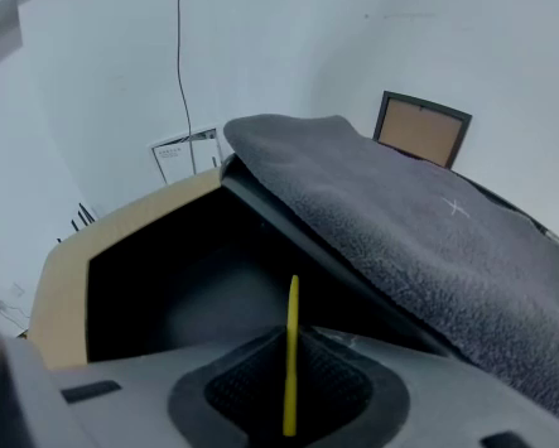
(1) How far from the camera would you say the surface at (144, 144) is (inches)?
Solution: 26.5 in
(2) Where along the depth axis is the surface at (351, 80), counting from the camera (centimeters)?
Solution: 30.7 cm
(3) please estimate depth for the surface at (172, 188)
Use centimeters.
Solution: 27.3 cm
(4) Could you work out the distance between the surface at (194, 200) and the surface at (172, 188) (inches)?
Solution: 7.3 in
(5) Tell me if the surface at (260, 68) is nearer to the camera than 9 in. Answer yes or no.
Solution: no
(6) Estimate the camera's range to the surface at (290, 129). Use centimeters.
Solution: 13.0 cm
